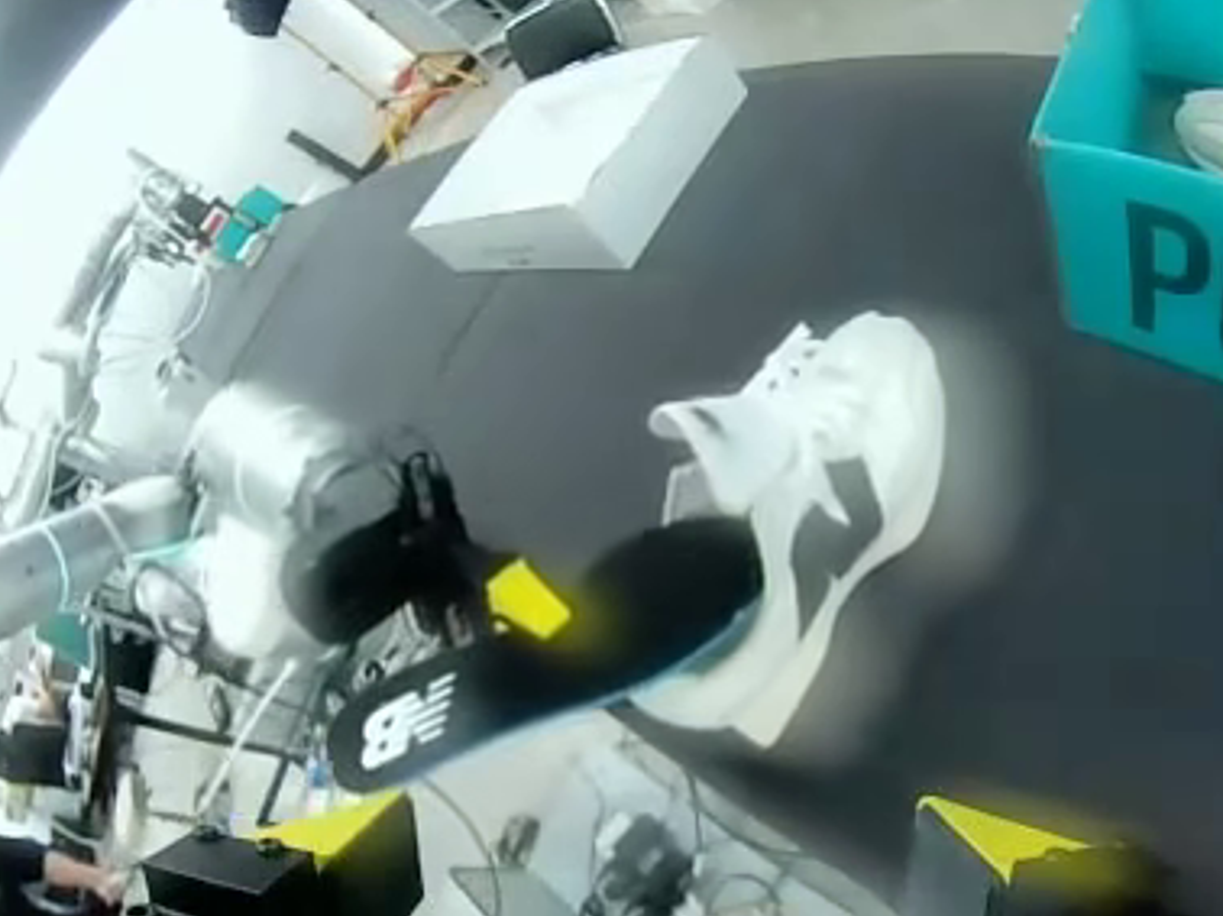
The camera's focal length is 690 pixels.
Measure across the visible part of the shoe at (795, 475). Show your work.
Real span ≈ 25.1 cm
Opposite edges: (774, 743), (807, 327)
Span in pixels = √((807 − 774)² + (743 − 327)²) = 417 px
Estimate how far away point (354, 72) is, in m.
3.50
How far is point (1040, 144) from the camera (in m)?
0.26
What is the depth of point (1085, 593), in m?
0.33
